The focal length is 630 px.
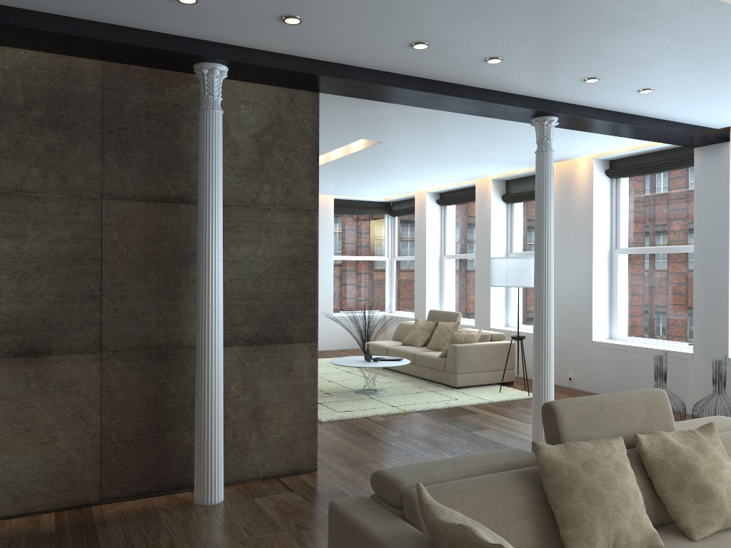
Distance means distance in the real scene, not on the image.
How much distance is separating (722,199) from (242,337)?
16.9 feet

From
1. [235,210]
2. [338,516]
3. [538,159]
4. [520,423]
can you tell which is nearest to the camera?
[338,516]

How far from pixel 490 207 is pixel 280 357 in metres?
6.03

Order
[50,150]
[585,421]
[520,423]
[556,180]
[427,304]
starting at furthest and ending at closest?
1. [427,304]
2. [556,180]
3. [520,423]
4. [50,150]
5. [585,421]

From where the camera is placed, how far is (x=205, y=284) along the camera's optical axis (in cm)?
416

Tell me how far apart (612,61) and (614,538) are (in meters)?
3.21

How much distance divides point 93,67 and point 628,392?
3746mm

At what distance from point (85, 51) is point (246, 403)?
2566mm

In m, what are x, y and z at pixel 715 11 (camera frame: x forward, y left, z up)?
(3.52, -1.95, 1.46)

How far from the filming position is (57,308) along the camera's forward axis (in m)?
4.01

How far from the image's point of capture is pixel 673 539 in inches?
107

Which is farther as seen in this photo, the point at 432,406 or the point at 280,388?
the point at 432,406

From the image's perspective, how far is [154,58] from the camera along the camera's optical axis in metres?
4.04

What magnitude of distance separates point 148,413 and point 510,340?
6.34 m

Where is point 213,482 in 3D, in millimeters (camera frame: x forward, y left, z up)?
(4159, 1001, -1372)

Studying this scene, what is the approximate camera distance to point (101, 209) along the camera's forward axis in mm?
4130

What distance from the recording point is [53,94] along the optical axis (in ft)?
13.1

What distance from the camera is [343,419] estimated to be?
258 inches

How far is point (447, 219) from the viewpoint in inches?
455

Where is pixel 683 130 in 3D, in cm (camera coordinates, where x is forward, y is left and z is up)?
(614, -309, 140)

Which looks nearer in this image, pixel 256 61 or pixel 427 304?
pixel 256 61

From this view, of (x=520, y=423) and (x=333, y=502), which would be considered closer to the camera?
(x=333, y=502)

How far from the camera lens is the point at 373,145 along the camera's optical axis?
7.33 m
